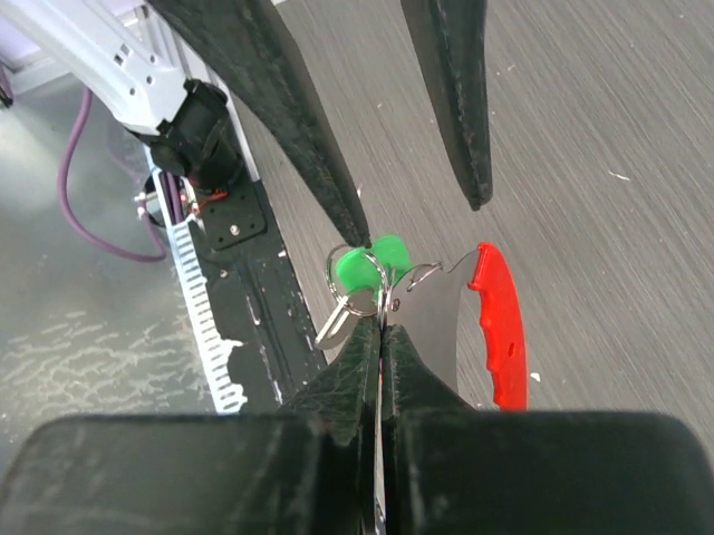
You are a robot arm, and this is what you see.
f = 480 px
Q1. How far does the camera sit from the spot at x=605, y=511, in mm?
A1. 29mm

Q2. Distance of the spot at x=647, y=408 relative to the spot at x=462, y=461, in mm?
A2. 505mm

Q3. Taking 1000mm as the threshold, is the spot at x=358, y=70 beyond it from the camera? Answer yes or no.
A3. no

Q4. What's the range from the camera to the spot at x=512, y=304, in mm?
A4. 200mm

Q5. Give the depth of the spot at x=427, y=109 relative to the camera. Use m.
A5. 0.580m

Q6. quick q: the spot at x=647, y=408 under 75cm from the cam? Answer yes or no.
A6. yes

